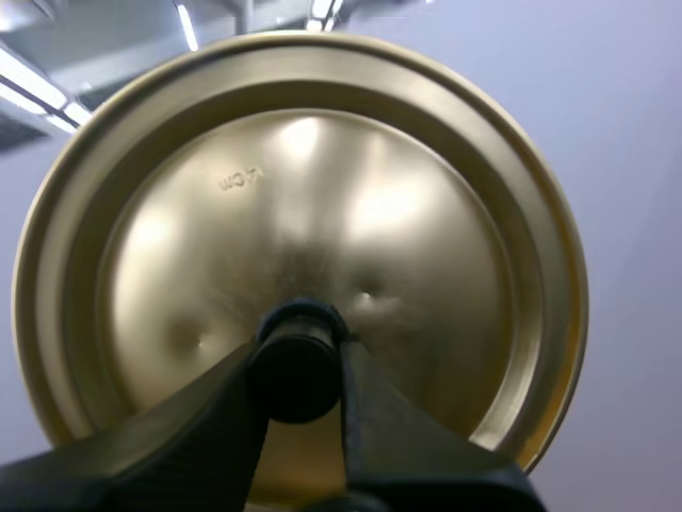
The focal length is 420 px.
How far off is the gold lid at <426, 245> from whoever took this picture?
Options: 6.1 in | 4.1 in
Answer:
6.1 in
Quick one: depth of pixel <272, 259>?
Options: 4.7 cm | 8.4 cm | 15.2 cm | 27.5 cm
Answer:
15.2 cm
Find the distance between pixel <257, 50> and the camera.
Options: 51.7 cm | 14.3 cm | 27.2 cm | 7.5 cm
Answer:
14.3 cm
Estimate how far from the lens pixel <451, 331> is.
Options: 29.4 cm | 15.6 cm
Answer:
15.6 cm
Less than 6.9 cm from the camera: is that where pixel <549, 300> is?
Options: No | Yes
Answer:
No
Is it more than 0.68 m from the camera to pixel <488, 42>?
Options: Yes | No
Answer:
No
